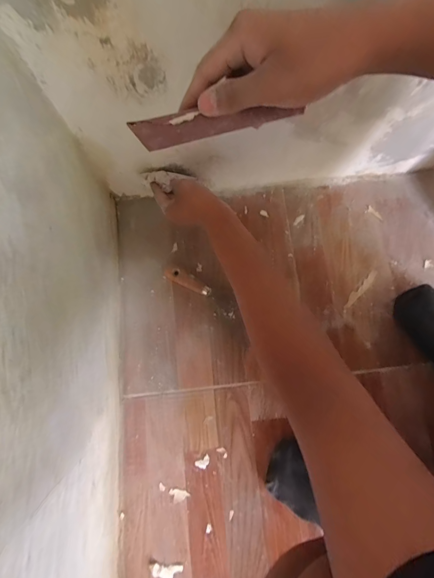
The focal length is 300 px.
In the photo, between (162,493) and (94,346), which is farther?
(162,493)

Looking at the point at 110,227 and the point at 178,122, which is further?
the point at 110,227

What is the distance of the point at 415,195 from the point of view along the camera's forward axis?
0.563 m

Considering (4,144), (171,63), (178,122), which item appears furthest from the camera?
(171,63)

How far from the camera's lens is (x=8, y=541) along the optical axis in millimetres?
236

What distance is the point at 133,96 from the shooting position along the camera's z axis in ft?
1.095

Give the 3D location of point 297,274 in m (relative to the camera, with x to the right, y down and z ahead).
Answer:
(0.150, -0.030, 0.549)

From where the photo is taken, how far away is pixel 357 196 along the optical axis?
1.867 ft

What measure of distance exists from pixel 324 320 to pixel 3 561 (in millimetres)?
481

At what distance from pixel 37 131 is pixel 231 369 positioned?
0.435 meters

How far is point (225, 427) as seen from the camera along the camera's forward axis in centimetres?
51.5

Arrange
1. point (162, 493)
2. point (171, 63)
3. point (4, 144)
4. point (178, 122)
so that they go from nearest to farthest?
point (178, 122) < point (4, 144) < point (171, 63) < point (162, 493)

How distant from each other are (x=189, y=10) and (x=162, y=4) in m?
0.023

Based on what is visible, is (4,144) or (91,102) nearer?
(4,144)

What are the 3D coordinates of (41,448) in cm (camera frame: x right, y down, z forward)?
(-15.5, 14.0, 28.1)

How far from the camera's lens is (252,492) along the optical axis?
49.7 cm

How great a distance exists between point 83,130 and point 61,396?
32.7cm

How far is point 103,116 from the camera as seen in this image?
362 millimetres

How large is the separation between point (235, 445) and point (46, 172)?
477 mm

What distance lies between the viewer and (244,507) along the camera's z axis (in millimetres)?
494

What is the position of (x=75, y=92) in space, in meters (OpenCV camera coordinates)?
(-0.159, -0.222, 0.324)

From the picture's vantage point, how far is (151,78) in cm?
31.2

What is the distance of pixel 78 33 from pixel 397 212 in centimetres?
57.2
